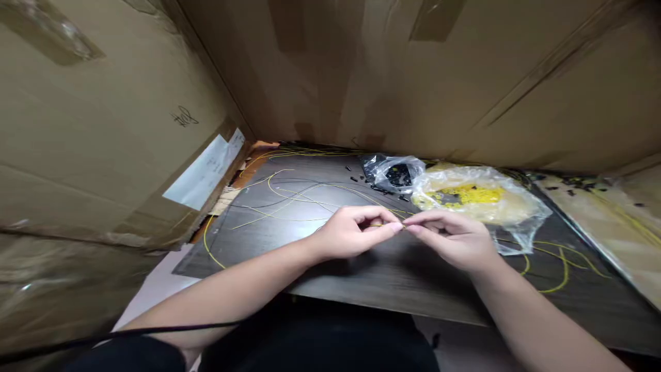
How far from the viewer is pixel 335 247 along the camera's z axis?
198 mm

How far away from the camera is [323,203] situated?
0.369 meters

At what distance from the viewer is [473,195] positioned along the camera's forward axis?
40.4 centimetres

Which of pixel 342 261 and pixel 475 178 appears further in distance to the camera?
pixel 475 178

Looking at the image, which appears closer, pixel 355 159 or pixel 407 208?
pixel 407 208

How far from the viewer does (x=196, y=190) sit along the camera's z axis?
32.2 cm

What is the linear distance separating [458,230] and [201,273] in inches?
15.23

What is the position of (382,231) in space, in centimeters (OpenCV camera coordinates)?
(5.8, 7.3, 19.9)

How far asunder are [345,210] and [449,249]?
5.32 inches

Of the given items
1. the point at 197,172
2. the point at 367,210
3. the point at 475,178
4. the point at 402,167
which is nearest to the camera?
the point at 367,210

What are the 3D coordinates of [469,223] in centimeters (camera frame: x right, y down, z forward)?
(15.9, 5.8, 19.1)

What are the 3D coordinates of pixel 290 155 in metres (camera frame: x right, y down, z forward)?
(-0.137, -0.126, 0.506)

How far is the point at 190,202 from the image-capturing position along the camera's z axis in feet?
1.034

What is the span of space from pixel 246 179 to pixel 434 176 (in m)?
0.477

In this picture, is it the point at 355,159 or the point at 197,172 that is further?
the point at 355,159

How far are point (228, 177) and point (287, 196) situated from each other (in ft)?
0.605

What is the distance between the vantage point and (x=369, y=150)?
51.8cm

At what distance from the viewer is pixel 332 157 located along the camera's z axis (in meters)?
0.502

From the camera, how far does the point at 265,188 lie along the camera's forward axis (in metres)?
0.398

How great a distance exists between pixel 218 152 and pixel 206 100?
0.436ft

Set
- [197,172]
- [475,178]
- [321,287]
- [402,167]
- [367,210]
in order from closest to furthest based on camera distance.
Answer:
1. [367,210]
2. [321,287]
3. [197,172]
4. [475,178]
5. [402,167]

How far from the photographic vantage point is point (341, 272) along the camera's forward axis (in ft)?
0.897

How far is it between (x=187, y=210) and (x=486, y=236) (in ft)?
1.564
